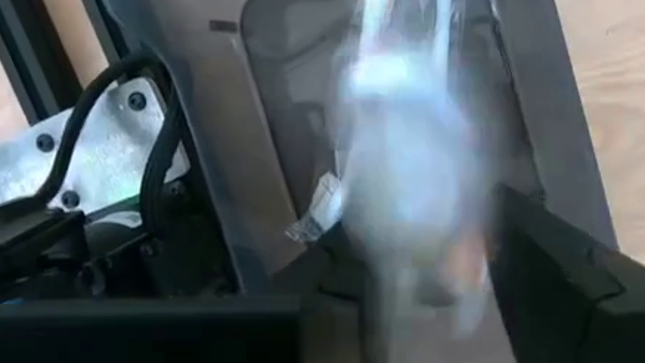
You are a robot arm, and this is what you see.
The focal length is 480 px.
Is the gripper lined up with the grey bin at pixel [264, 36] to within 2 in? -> No.
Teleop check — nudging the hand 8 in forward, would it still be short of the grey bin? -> No.
